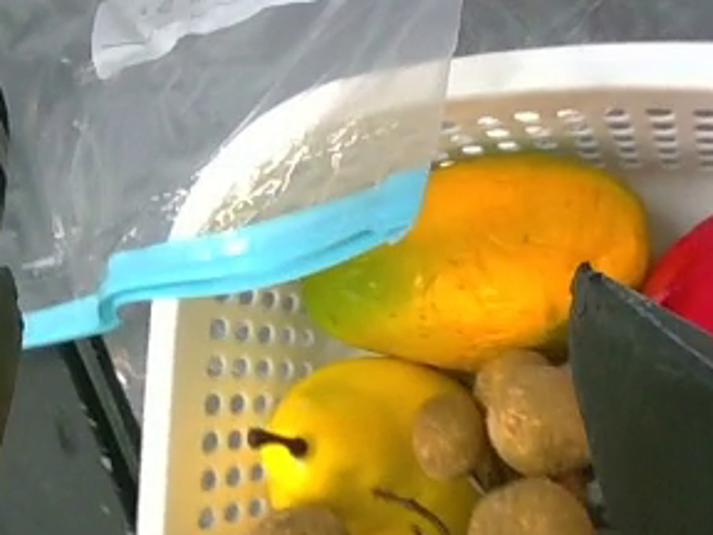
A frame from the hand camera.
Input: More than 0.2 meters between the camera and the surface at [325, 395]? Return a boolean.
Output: True
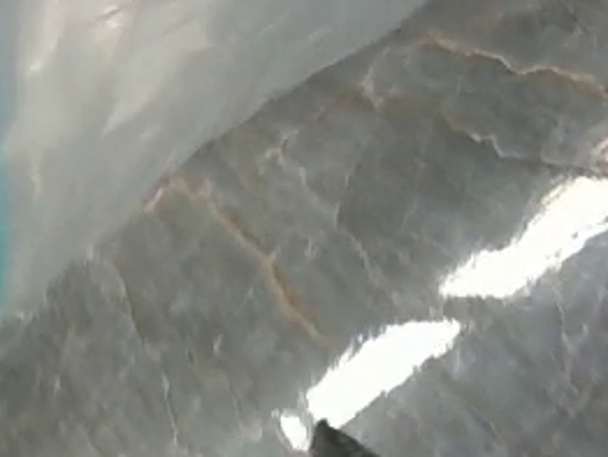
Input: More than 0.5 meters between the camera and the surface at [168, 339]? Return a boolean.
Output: False
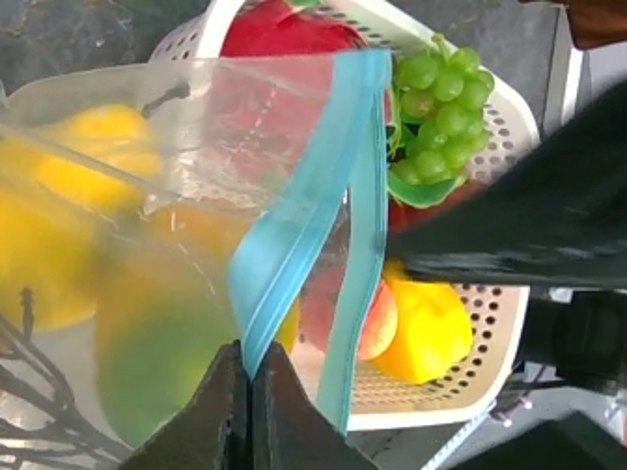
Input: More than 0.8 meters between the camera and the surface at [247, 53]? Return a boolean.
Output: False
